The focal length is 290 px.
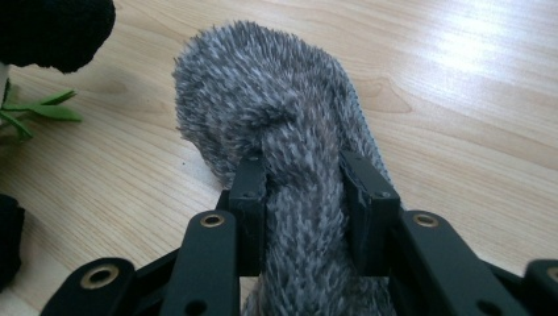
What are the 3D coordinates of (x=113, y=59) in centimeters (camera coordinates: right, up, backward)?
(-11.4, 6.9, -19.8)

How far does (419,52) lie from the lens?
177 millimetres

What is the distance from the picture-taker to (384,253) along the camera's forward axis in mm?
75

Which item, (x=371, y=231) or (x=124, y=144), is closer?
(x=371, y=231)

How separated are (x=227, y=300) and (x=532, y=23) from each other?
241mm

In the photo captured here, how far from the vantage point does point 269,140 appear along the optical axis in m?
0.087

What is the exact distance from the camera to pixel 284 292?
0.237 ft

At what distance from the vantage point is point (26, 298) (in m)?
0.127

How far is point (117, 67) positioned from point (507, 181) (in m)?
0.237

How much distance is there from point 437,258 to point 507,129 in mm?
129

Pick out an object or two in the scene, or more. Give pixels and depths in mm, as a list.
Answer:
- light wooden counter (462, 86): 162 mm

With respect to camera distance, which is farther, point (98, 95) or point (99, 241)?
point (98, 95)

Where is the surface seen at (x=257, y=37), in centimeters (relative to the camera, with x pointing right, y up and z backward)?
(-0.7, 4.3, -10.2)

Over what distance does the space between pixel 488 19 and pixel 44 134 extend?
0.290m

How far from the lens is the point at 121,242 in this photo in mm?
135

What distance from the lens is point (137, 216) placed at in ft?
0.463

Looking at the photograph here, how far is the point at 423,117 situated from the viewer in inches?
6.05

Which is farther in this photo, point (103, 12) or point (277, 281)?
point (103, 12)
